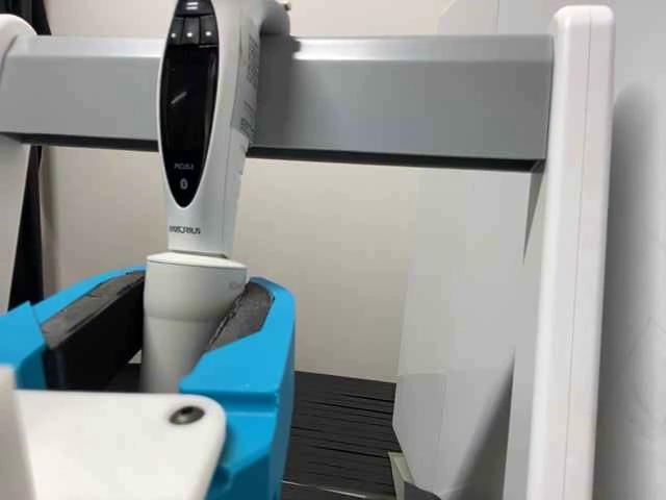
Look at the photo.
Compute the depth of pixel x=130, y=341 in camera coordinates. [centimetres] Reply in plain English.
The depth is 11.6 centimetres.

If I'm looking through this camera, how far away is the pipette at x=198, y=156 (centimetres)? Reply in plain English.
Roughly 11.9 centimetres from the viewpoint.

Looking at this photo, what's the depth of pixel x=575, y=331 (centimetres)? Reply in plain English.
Roughly 15.8 centimetres from the viewpoint.

